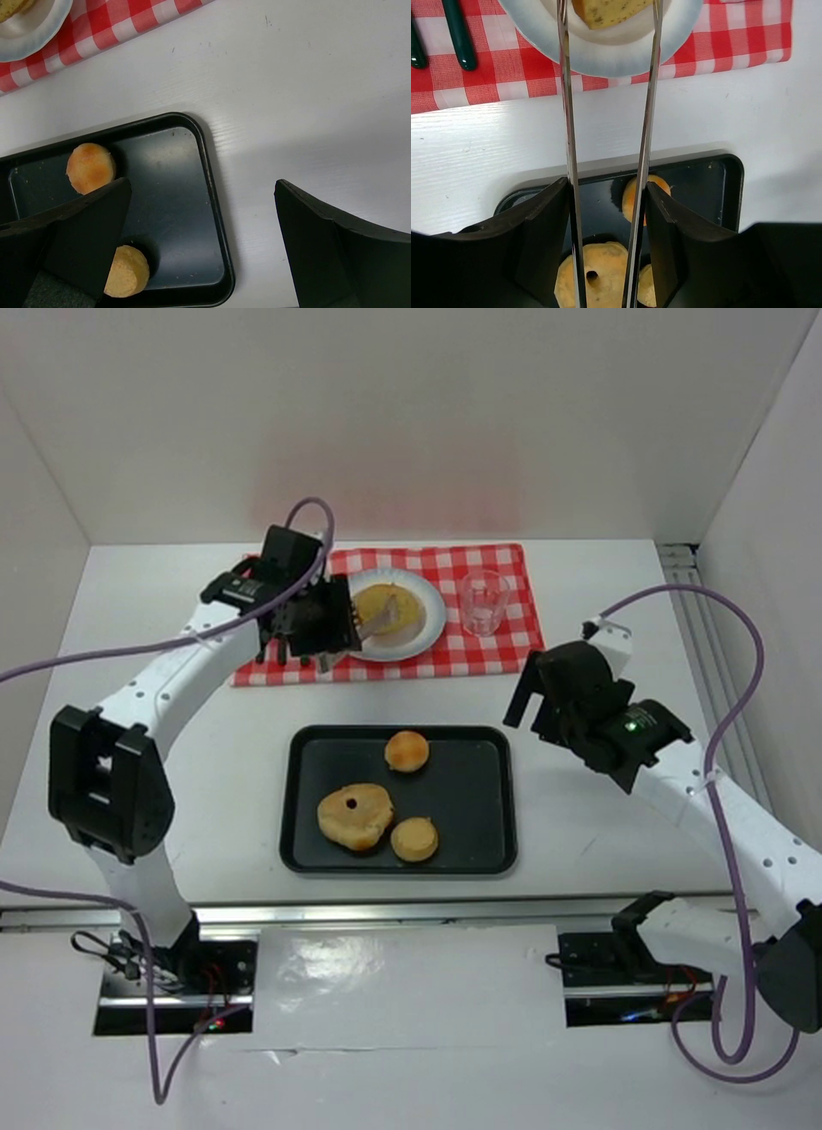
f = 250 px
greater camera distance (the plate at [623, 54], the bread at [611, 10]): the plate
distance camera to the point at [749, 170]: 40 cm
line length the plate at [623, 54] to the bread at [611, 10]: 4 cm
the point at [815, 90] camera depth: 41 cm
the point at [813, 180] depth from viewpoint: 47 cm
range the point at [749, 170] to the point at [616, 37]: 30 cm
closest between the point at [556, 84] and the point at [703, 119]: the point at [556, 84]
